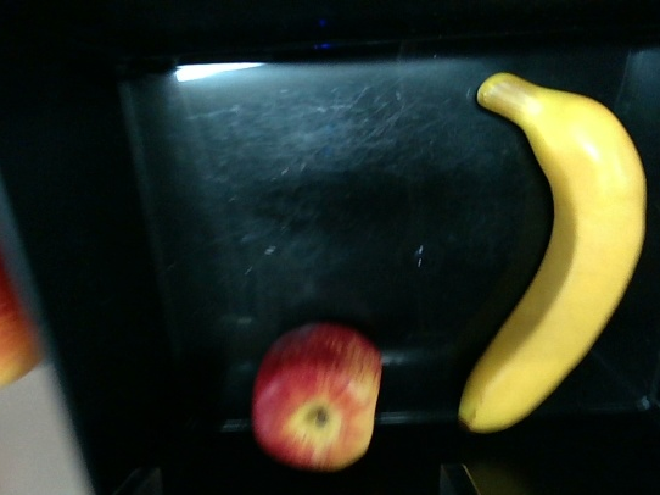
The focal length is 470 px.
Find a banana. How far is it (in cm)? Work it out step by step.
Location: (574, 256)
Edges: (547, 396), (565, 91)
Apparent size = √((565 − 547)² + (396 − 91)²) = 306 px
Real size ≈ 15.8 cm
Depth = focal length × real size / apparent size = 470 × 15.8 / 306 = 24.3 cm
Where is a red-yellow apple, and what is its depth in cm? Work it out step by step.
Location: (315, 396)
Edges: (305, 468), (325, 323)
Apparent size = √((325 − 305)² + (468 − 323)²) = 146 px
Real size ≈ 7.7 cm
Depth = focal length × real size / apparent size = 470 × 7.7 / 146 = 24.8 cm
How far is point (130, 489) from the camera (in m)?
0.132
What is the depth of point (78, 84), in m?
0.199
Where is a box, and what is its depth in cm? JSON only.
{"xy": [306, 195], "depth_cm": 25.5}
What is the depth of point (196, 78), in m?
0.233
